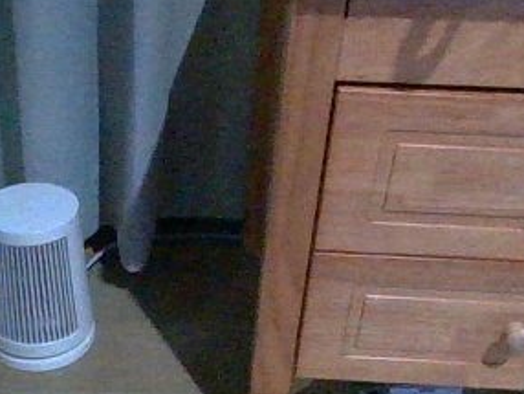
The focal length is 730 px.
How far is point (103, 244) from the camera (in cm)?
102.7
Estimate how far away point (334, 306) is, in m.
0.666
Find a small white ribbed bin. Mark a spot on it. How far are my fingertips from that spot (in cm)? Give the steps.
Where the fingertips would meet: at (235, 382), depth ≈ 10.2 cm
Small white ribbed bin: at (39, 317), depth ≈ 85.2 cm
Forward = object depth − fingertip depth = 85.2 − 10.2 = 75.0 cm
Right of the fingertips ≈ -16.2 cm
Down from the fingertips ≈ 8.3 cm
Straight-line distance = √(forward² + right² + down²) = √(75.0² + (-16.2)² + 8.3²) = 77.2 cm
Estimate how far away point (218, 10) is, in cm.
86.5
